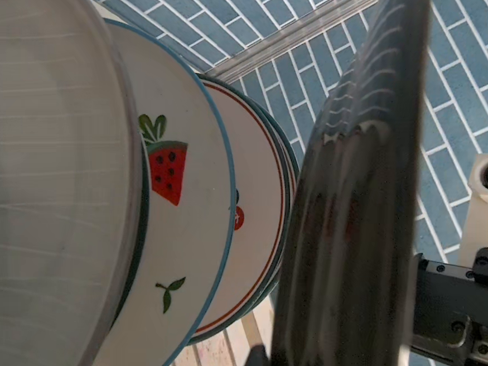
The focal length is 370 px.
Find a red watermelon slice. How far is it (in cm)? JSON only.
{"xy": [167, 152], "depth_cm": 21.5}
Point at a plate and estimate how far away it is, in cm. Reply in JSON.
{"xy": [192, 176], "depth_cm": 21.0}
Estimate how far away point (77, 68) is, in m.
0.138
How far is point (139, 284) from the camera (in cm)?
19.8
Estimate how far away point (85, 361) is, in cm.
11.4
